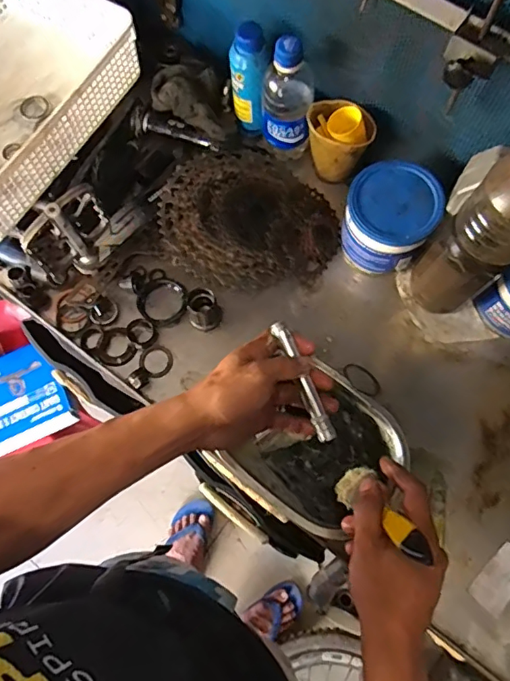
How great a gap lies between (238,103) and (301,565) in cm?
107.7

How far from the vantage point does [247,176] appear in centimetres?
67.1

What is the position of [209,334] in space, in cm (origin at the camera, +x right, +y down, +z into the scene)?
(-5.6, -0.7, 62.1)

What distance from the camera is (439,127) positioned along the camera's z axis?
56.8 centimetres

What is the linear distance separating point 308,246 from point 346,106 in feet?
0.542

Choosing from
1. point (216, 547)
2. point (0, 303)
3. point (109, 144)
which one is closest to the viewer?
point (109, 144)

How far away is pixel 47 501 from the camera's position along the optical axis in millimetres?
392

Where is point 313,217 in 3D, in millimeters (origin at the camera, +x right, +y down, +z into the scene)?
(73, -154, 640)

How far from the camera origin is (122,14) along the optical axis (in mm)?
608

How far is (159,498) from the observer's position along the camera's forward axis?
1363 mm

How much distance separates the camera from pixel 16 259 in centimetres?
64.6

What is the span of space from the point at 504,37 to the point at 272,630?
3.976ft

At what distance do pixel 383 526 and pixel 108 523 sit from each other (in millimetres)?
1080

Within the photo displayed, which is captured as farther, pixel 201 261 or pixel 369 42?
pixel 201 261

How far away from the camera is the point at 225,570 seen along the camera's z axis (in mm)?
1303

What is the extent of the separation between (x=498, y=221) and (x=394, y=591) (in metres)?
0.310

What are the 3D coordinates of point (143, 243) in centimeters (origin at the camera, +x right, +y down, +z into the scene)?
(-14.0, -12.2, 63.9)

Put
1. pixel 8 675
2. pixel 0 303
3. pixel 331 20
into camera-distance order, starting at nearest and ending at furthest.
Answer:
pixel 8 675 < pixel 331 20 < pixel 0 303

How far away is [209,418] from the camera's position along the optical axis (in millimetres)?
431

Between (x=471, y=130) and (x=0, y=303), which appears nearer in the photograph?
(x=471, y=130)

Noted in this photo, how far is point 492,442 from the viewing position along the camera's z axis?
1.882ft

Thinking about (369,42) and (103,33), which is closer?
(369,42)

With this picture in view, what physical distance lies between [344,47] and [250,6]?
0.139 m
